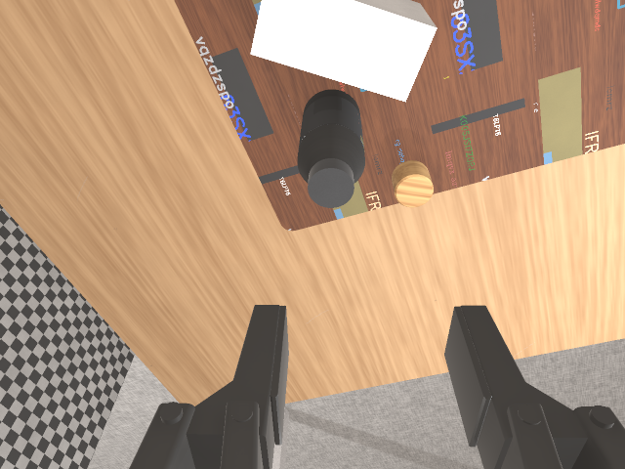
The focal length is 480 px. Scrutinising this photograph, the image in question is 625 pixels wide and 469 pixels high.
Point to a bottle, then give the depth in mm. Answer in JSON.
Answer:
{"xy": [331, 148], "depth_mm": 313}

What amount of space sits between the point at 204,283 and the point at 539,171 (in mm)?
350

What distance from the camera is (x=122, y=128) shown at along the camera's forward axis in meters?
0.410

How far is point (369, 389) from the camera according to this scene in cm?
216.3

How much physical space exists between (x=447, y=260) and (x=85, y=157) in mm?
360

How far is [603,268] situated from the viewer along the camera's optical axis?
0.484 metres

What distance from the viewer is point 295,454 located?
2.528 m

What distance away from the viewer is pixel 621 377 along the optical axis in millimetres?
2050

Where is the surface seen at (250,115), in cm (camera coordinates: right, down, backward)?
(-5.2, -9.9, -39.9)

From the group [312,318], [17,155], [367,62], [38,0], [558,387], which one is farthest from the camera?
[558,387]

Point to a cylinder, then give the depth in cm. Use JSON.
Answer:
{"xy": [412, 184], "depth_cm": 40.1}

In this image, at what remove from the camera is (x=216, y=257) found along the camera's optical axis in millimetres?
494

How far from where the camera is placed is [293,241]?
0.478 m

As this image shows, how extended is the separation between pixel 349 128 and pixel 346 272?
8.01 inches

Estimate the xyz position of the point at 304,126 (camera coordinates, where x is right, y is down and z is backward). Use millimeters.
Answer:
(-6, -80, -353)

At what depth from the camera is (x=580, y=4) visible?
0.340 meters

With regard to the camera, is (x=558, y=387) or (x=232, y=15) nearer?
(x=232, y=15)

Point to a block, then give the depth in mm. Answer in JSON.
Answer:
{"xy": [348, 40], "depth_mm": 293}

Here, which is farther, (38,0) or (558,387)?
(558,387)

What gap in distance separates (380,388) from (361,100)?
77.23 inches
